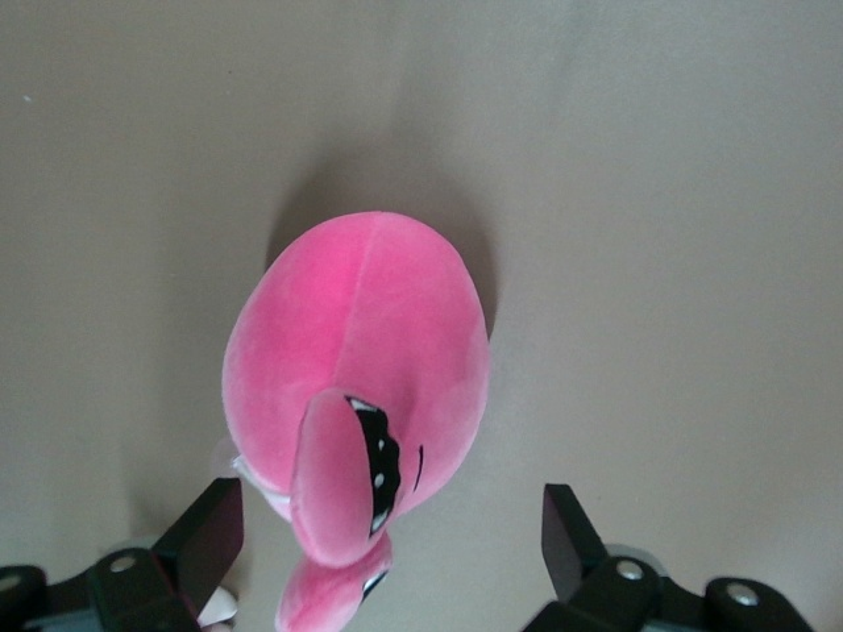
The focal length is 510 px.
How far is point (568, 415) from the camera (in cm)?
36.2
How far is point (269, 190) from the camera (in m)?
0.33
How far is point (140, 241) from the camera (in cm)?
35.8
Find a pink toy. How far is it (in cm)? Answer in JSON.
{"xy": [356, 371], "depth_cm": 21.5}
